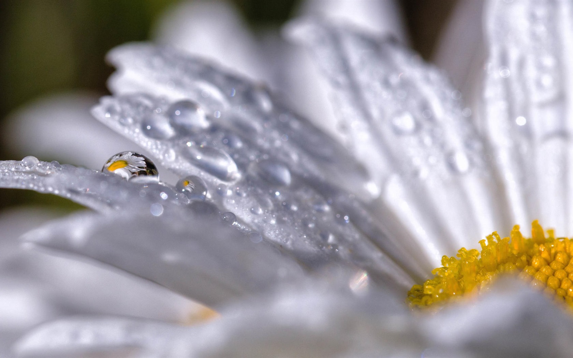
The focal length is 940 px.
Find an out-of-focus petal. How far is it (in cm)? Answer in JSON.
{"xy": [176, 252], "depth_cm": 5.2}
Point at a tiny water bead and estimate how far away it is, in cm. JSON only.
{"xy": [132, 167], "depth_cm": 6.4}
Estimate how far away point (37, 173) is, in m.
0.06
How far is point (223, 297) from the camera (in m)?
0.06
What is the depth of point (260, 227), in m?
0.06
